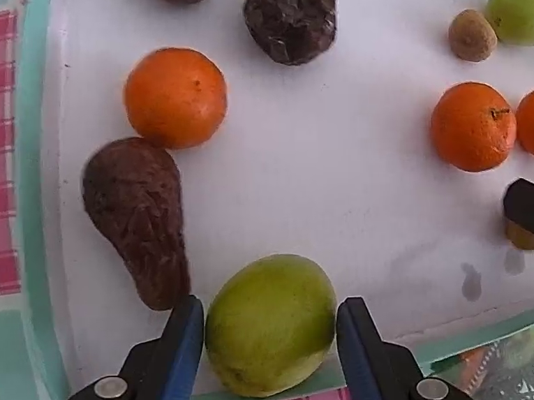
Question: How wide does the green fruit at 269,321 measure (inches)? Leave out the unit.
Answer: 1.6

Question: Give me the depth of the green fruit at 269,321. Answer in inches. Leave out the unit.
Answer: 4.3

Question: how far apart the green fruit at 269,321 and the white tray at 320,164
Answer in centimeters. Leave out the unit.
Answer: 7.7

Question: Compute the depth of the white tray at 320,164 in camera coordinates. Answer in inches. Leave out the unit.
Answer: 6.6

